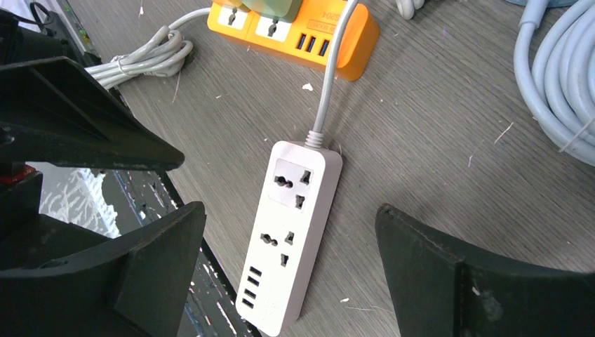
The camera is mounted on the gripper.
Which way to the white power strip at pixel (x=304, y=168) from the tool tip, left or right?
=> Pretty sure it's right.
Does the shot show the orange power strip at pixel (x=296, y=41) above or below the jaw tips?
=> In the shot, the orange power strip at pixel (x=296, y=41) is above the jaw tips.
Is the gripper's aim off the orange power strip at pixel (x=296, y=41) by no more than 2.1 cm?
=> Yes
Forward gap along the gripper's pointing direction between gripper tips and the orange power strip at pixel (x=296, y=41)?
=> Around 15.2 cm to go.
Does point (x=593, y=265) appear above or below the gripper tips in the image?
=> In the image, point (x=593, y=265) is below the gripper tips.
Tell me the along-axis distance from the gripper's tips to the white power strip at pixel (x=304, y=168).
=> 6.5 cm along the approach axis.
